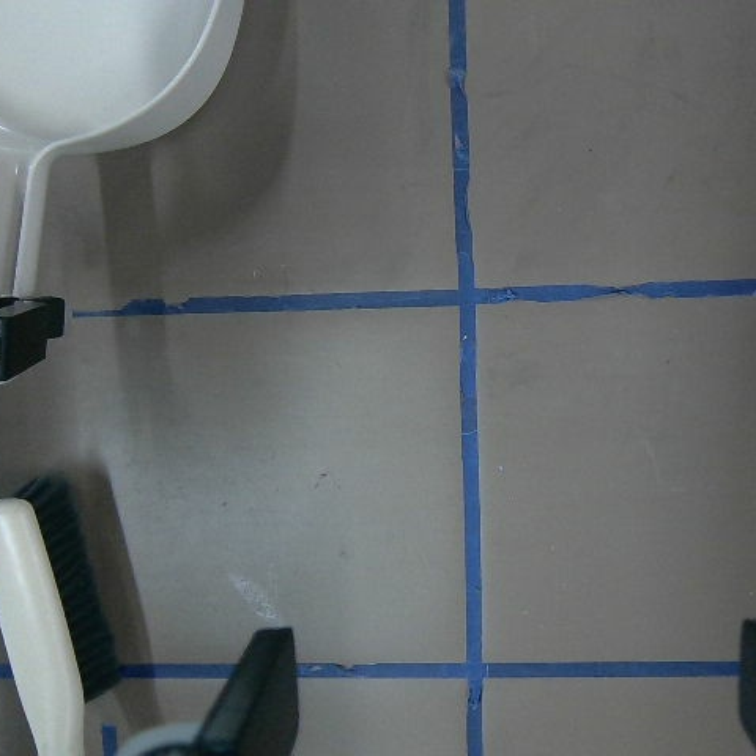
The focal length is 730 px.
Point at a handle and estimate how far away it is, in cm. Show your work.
Location: (5, 526)
Edges: (4, 637), (64, 620)
Size in pixels = sqrt((64 - 4)^2 + (637 - 620)^2) = 62 px
True size: about 3.6 cm
Distance from the camera = focal length * true size / size in pixels = 730 * 3.6 / 62 = 42.4 cm
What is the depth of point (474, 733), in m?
0.477
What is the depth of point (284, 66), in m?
0.443
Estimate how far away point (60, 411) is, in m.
0.470
